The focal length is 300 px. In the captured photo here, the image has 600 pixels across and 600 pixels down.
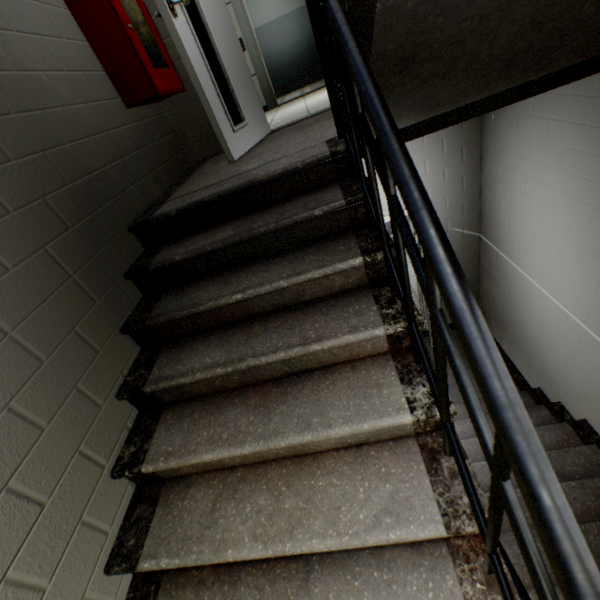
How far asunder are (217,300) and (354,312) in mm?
687

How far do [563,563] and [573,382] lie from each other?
3445 mm

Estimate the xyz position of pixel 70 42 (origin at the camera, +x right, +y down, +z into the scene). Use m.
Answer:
(-1.44, -1.61, 1.88)

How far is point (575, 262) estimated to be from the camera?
7.95ft

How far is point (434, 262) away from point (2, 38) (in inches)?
87.6

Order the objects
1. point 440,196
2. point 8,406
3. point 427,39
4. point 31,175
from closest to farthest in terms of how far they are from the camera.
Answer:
point 427,39
point 8,406
point 31,175
point 440,196

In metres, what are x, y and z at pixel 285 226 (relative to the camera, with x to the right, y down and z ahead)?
(-0.08, -0.39, 1.60)

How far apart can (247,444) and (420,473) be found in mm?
679

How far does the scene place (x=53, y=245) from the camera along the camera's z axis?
140 cm

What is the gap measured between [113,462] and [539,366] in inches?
162

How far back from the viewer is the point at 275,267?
1590 millimetres

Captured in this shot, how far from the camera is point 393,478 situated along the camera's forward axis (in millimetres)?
1128

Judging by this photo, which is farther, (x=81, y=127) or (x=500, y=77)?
(x=81, y=127)

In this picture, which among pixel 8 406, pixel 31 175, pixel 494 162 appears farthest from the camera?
pixel 494 162

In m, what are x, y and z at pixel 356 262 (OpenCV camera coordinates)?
(0.26, -0.17, 1.39)

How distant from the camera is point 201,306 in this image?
1.54 meters

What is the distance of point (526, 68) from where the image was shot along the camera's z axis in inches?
50.2

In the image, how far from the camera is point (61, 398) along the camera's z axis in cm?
125

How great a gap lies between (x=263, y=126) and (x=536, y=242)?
286 cm

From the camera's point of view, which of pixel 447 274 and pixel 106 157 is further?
pixel 106 157

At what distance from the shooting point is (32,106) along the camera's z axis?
4.89ft

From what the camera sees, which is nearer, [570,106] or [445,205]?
[570,106]

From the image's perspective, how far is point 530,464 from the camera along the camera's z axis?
15.8 inches
